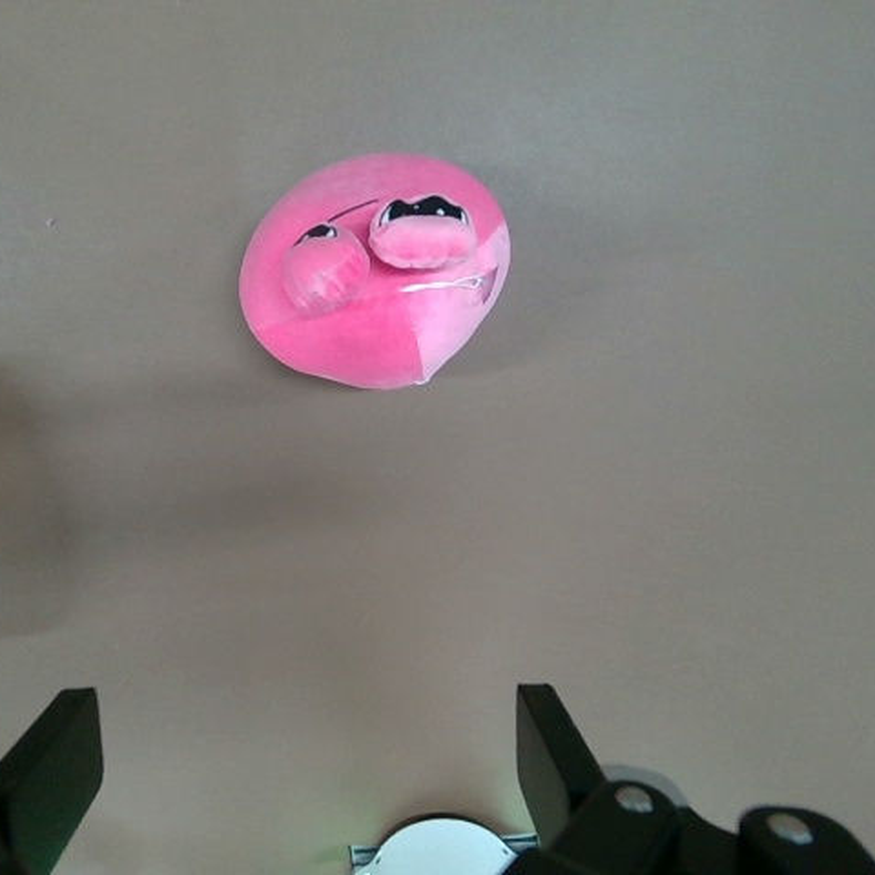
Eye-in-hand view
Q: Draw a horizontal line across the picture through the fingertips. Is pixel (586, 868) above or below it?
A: Pixel (586, 868) appears below the fingertips in the picture.
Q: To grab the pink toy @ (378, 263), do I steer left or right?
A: Going by the photo, right.
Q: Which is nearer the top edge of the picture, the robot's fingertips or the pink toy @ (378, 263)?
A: The pink toy @ (378, 263) is closer to the top edge than the robot's fingertips.
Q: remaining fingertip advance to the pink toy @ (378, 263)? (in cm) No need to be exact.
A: Around 25 centimeters forward.
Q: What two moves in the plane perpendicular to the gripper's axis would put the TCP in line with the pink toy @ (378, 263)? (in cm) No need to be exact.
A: Move 3 centimeters right and 13 centimeters up.
